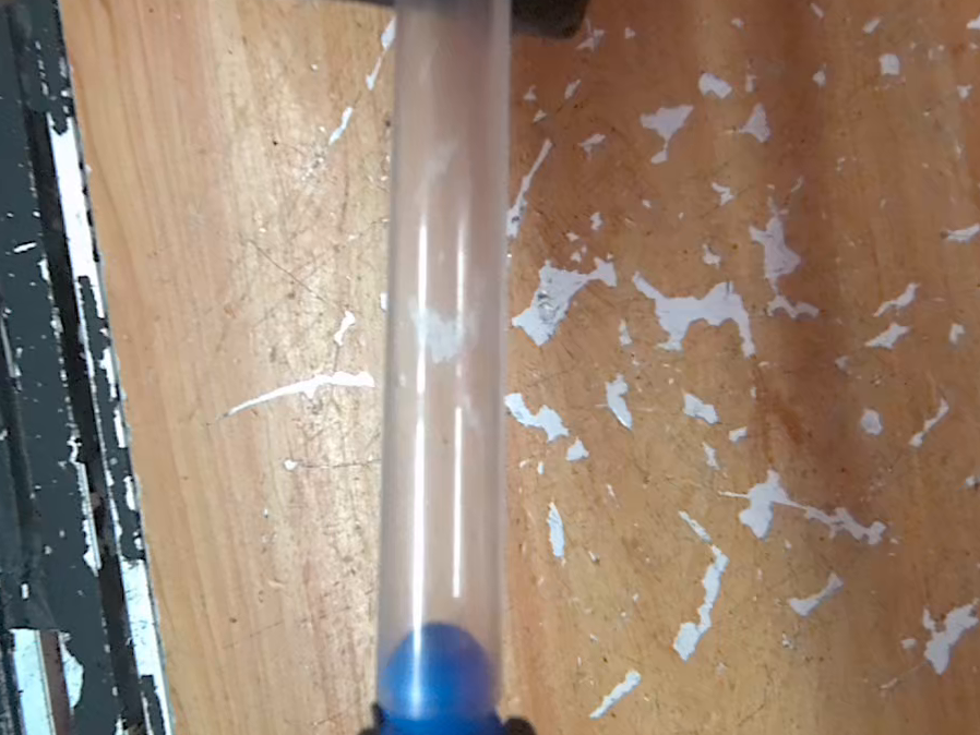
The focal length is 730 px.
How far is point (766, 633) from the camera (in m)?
0.205
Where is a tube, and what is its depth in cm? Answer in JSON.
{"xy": [450, 586], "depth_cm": 8.7}
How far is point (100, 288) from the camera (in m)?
0.251
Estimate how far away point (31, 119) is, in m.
0.255
